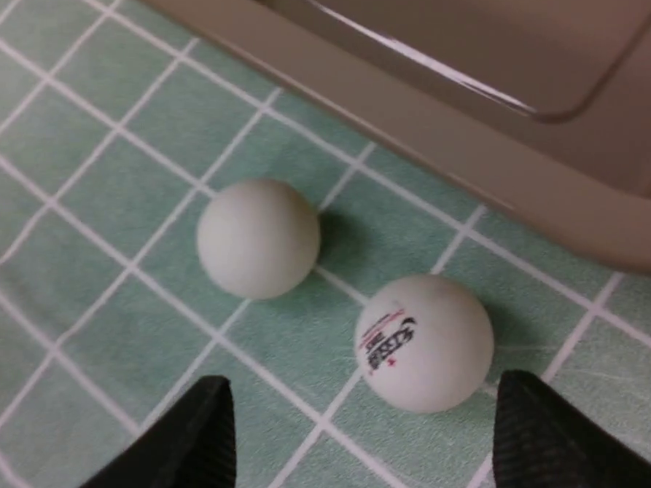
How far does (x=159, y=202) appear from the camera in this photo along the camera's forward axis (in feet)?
0.842

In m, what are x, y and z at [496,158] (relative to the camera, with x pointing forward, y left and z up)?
(0.133, -0.034, 0.017)

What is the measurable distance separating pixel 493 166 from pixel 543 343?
0.091m

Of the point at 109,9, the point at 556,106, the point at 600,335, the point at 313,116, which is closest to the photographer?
the point at 600,335

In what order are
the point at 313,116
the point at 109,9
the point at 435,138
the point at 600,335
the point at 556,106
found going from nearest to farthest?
the point at 435,138, the point at 600,335, the point at 556,106, the point at 313,116, the point at 109,9

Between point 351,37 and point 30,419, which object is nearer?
point 30,419

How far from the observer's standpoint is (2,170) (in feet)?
0.928

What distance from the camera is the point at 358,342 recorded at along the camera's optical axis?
0.189 meters

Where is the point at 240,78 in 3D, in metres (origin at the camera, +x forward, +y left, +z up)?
(0.270, 0.034, 0.067)

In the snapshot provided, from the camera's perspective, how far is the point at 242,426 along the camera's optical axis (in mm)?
216

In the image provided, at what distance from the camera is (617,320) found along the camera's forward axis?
201mm

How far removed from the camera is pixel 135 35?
11.56 inches

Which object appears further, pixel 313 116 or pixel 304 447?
pixel 313 116

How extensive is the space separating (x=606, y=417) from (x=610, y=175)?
7.7cm

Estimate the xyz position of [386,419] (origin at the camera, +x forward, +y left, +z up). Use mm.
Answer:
(206, -19, -55)

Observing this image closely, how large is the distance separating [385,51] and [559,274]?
4.23 inches

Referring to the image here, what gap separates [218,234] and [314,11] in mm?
116

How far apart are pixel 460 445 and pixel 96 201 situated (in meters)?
0.166

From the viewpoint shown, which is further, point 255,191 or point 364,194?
point 364,194

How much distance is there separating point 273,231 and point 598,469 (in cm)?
13.5

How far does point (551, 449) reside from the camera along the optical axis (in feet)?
0.296

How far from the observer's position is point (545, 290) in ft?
0.687

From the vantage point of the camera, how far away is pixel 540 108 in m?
0.228
